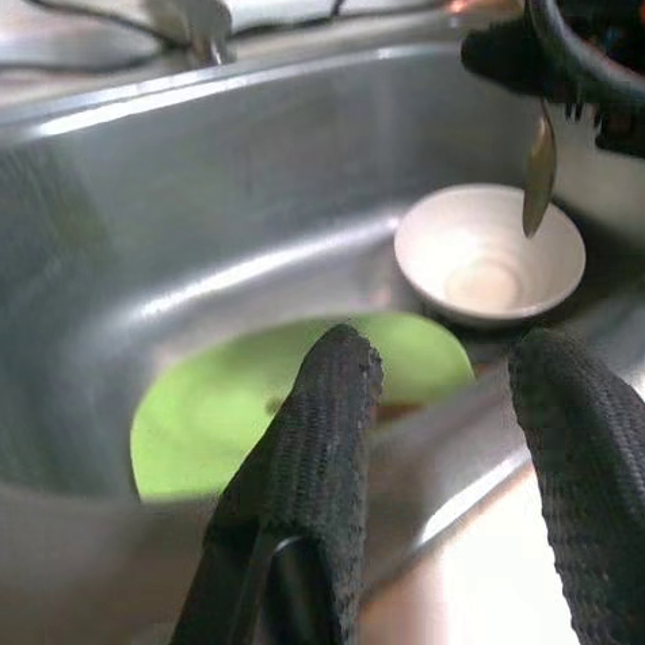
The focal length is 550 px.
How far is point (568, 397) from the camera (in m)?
0.077
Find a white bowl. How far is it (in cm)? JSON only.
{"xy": [489, 256], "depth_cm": 48.5}
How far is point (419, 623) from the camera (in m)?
0.125
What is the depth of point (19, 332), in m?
0.332
